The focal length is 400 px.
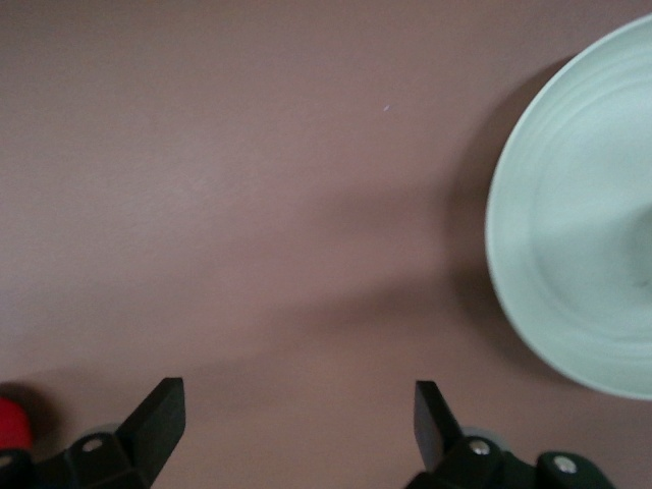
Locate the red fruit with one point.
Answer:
(8, 423)

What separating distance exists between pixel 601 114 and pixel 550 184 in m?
0.050

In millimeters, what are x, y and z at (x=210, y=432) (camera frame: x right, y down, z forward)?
(-88, 139, 291)

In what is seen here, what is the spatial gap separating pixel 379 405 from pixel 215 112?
0.231 meters

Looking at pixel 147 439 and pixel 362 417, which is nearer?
pixel 147 439

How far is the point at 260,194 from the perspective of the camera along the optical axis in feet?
0.860

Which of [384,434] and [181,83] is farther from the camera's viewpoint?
[384,434]

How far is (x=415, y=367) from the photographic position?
27.5 centimetres

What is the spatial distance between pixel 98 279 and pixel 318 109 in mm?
194

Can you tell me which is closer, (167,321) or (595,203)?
(595,203)

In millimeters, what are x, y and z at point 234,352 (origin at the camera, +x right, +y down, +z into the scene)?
(-67, 76, 281)

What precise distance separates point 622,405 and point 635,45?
232 millimetres

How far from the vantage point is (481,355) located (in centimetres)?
27.1

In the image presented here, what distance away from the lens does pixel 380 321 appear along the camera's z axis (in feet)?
0.891

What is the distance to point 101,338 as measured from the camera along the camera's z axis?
0.284m

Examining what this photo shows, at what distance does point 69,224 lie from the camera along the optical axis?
272 mm

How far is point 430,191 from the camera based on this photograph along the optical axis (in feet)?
0.841

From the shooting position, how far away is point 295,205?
0.262 metres
